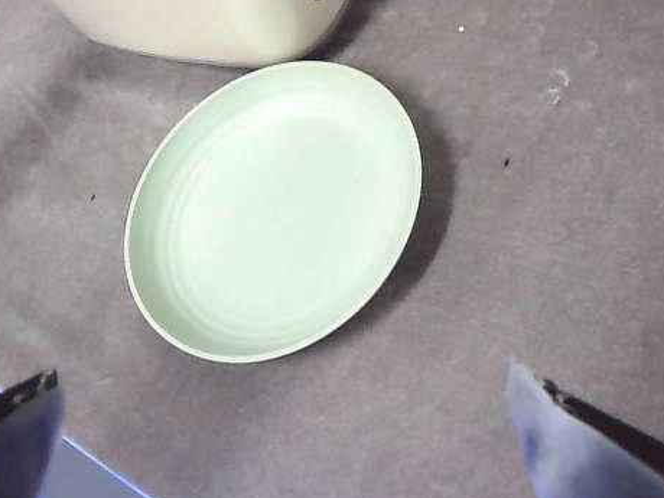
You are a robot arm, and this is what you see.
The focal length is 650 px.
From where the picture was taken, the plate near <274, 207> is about 0.411m away.
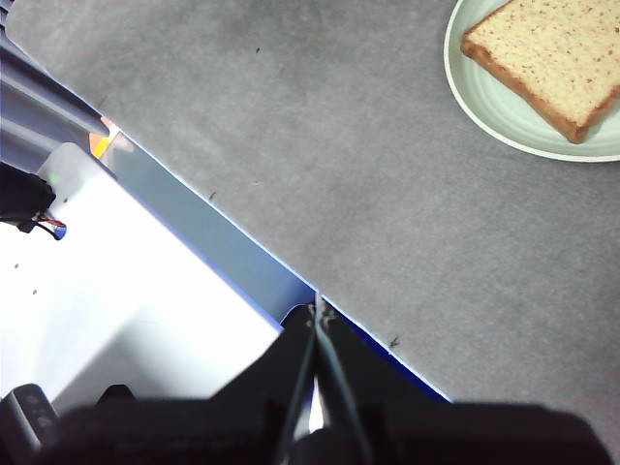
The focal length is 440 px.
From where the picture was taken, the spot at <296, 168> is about 0.389m away.
